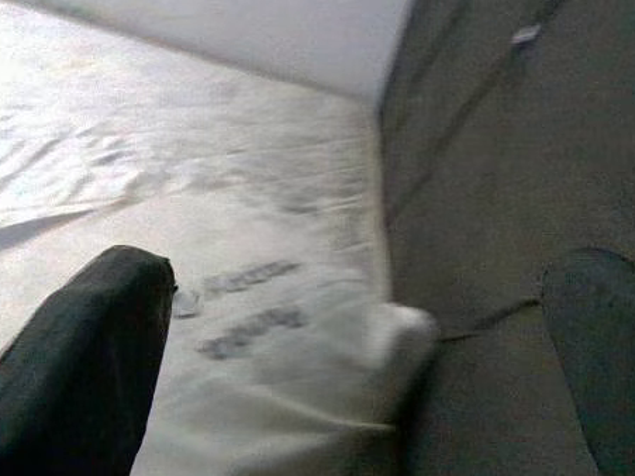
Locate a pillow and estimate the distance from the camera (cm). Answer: 276,366, 36 cm
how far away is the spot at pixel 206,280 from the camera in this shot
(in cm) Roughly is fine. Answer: 38 cm.
